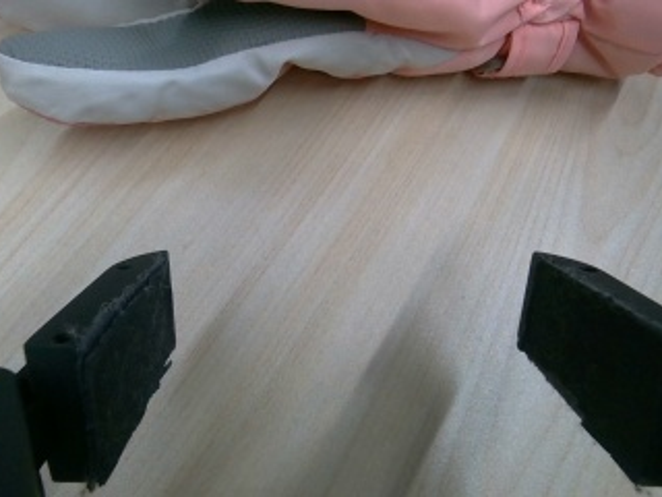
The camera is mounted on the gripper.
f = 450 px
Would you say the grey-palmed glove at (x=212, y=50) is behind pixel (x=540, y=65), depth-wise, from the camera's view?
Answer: no
